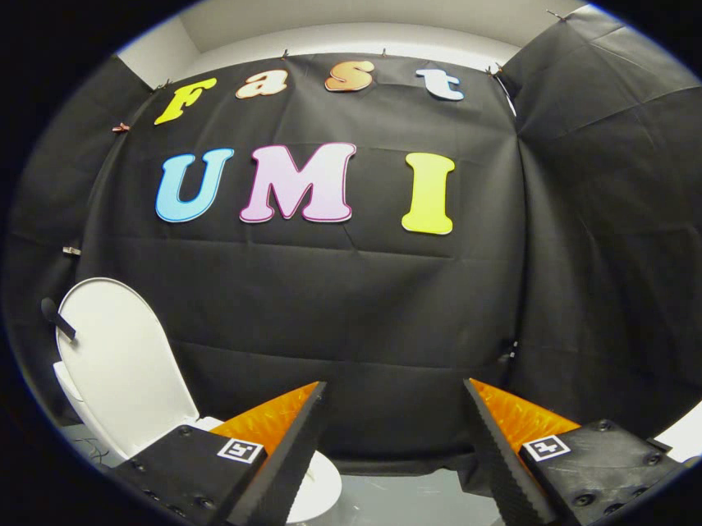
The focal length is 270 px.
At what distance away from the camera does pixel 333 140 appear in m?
0.79

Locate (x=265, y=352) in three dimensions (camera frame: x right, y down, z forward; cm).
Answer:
(-25.4, 28.6, 70.8)

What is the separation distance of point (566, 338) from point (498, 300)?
0.25 m

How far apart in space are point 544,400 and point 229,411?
998mm

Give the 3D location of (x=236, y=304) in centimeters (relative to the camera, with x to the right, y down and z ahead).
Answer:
(-33.7, 13.0, 73.0)

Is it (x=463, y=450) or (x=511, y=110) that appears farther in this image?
(x=511, y=110)

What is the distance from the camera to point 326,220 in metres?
0.75

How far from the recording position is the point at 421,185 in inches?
29.77

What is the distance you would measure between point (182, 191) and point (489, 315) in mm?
1133

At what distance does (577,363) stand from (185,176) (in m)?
1.43

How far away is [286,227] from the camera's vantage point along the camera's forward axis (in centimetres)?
75.4

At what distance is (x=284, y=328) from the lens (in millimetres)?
715

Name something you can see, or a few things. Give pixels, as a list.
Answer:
- toilet lid (121, 358)

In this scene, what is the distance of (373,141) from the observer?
0.79m

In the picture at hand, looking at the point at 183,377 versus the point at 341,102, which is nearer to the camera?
the point at 183,377

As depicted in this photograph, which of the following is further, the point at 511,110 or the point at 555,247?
the point at 511,110

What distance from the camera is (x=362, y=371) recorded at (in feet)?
2.27

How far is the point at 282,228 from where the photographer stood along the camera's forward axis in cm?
75.4
